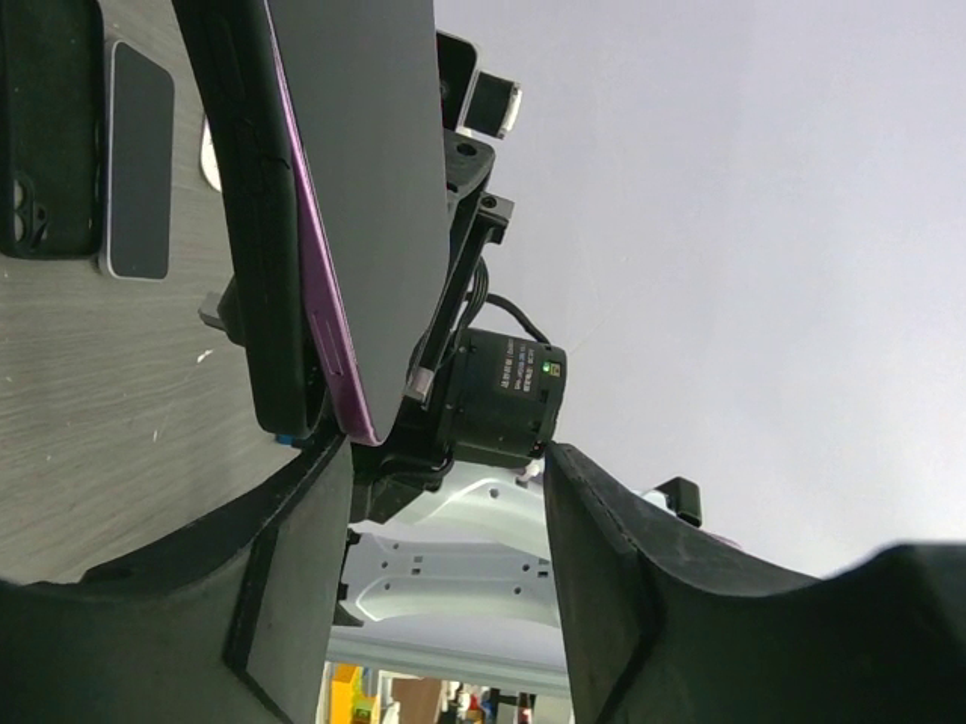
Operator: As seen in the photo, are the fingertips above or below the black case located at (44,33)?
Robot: below
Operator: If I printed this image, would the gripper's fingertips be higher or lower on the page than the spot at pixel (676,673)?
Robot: higher
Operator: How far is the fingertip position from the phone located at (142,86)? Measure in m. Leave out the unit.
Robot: 0.393
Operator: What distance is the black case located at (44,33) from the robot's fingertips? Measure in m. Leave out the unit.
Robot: 0.345
